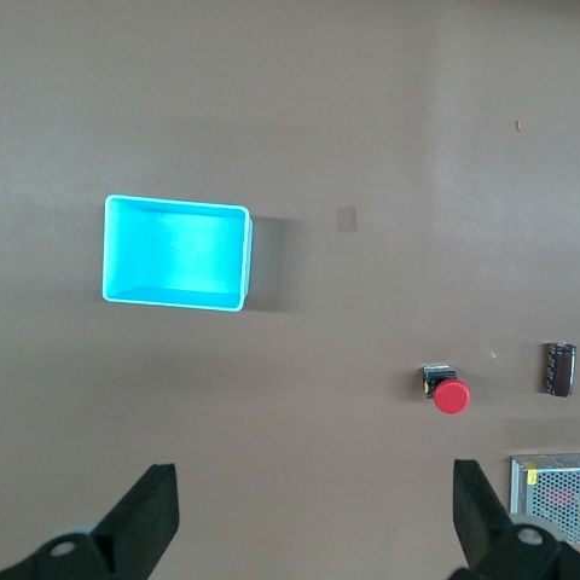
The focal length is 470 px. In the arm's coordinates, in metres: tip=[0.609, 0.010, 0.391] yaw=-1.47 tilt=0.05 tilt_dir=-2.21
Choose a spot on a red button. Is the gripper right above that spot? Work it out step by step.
Red button: pixel (450, 395)
Where the gripper would land: (328, 307)
Offset right in the picture: about 0.129 m
Offset up in the picture: about -0.088 m
Picture right, in the arm's axes = (cos(yaw), sin(yaw)) = (cos(-1.47), sin(-1.47)) = (0.101, -0.995)
Picture up, in the arm's axes = (-sin(yaw), cos(yaw)) = (0.995, 0.101)
Move = offset right * picture right + offset up * picture up = 0.129 * (0.101, -0.995) + (-0.088) * (0.995, 0.101) = (-0.075, -0.137) m
Target = tip + move = (0.609, 0.010) + (-0.075, -0.137) = (0.534, -0.127) m
Length of the move = sqrt((-0.075)^2 + (-0.137)^2) = 0.156 m
Lined up (within 0.02 m)? 0.156 >= 0.02, so no
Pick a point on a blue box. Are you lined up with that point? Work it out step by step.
Blue box: pixel (170, 253)
Where the gripper would land: (328, 307)
Offset right in the picture: about -0.183 m
Offset up in the picture: about 0.070 m
Picture right, in the arm's axes = (cos(yaw), sin(yaw)) = (cos(-1.47), sin(-1.47)) = (0.101, -0.995)
Picture up, in the arm's axes = (-sin(yaw), cos(yaw)) = (0.995, 0.101)
Move = offset right * picture right + offset up * picture up = -0.183 * (0.101, -0.995) + 0.070 * (0.995, 0.101) = (0.051, 0.189) m
Target = tip + move = (0.609, 0.010) + (0.051, 0.189) = (0.660, 0.199) m
Length of the move = sqrt(0.051^2 + 0.189^2) = 0.196 m
Lined up (within 0.02 m)? 0.196 >= 0.02, so no
